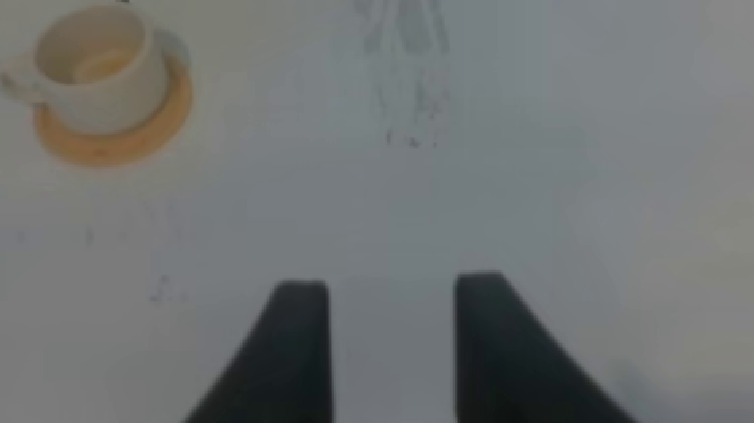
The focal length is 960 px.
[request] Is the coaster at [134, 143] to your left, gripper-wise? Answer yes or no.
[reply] yes
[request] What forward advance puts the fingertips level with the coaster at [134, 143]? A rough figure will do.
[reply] approximately 0.28 metres
